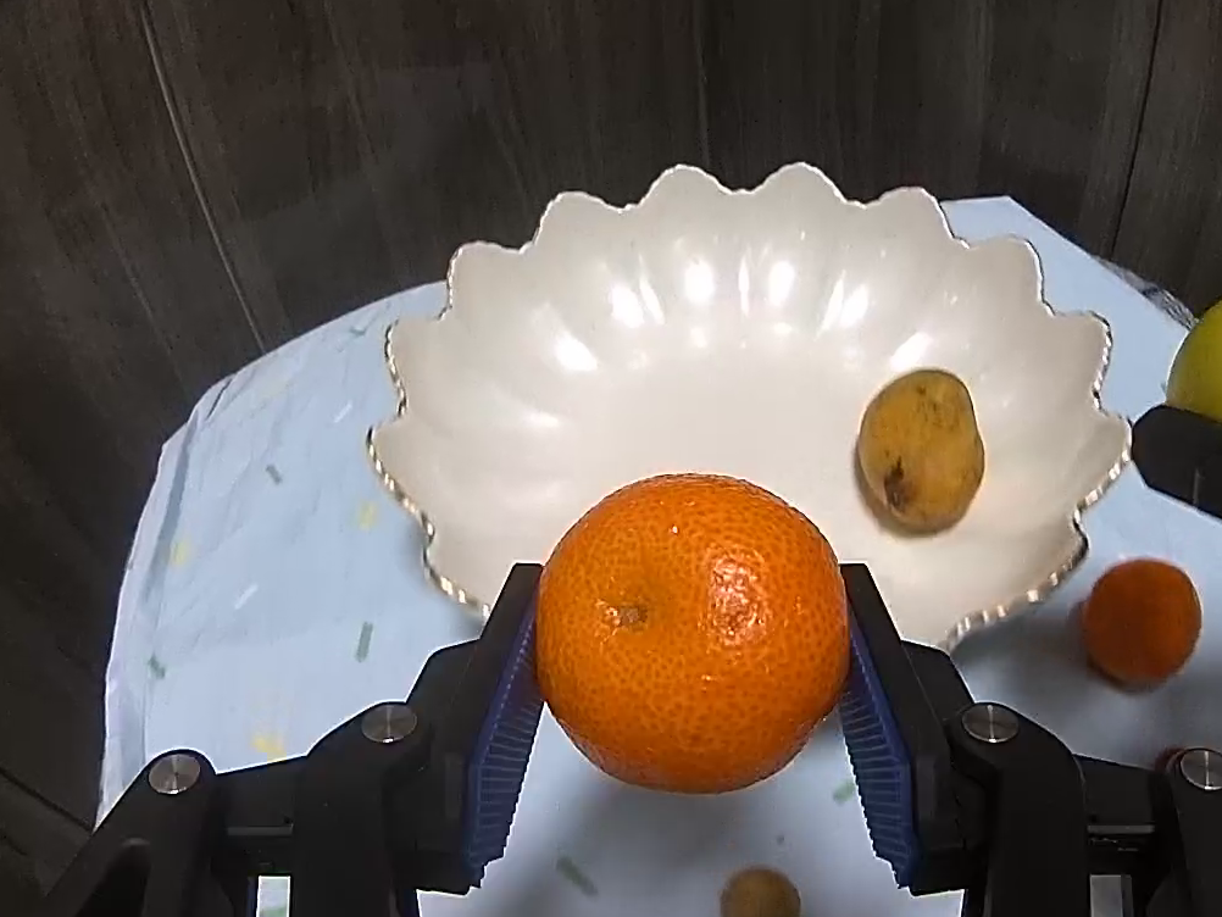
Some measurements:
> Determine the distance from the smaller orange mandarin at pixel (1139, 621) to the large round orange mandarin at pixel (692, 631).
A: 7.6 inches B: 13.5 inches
A
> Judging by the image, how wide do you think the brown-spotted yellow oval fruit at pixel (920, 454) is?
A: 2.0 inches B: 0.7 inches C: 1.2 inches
A
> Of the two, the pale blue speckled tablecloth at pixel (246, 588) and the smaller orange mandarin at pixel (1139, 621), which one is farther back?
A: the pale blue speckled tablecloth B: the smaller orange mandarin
A
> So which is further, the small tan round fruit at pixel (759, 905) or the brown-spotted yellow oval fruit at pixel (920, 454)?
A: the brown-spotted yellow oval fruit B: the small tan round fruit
A
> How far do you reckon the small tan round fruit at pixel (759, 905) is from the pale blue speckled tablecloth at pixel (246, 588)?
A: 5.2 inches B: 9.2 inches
B
